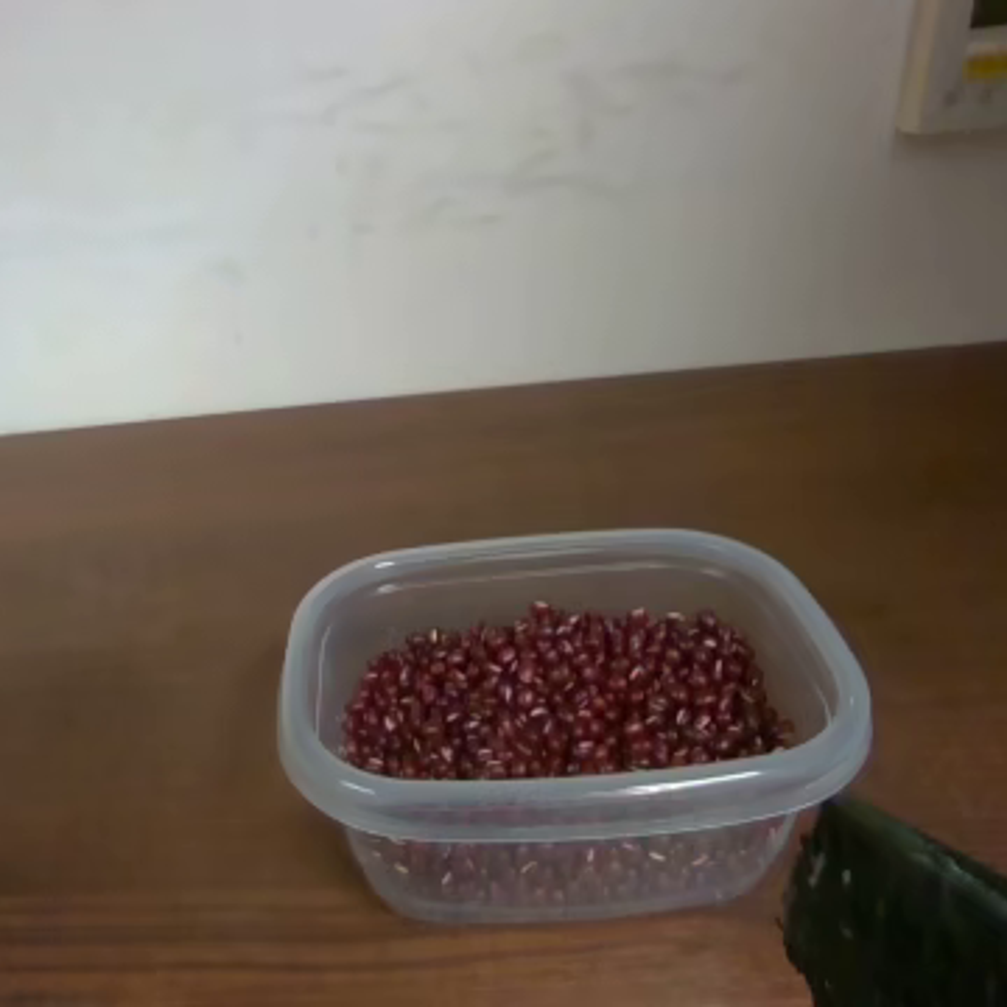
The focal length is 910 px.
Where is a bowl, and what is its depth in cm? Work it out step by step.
Location: (655, 840)
Opposite edges: (281, 746), (868, 706)
Apparent size = sqrt((868 - 281)^2 + (746 - 706)^2) = 588 px
Physical size: about 15.4 cm
Depth = focal length * physical size / apparent size = 910 * 15.4 / 588 = 23.8 cm
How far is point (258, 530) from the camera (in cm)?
49.0
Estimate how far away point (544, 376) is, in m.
0.622
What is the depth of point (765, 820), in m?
0.238
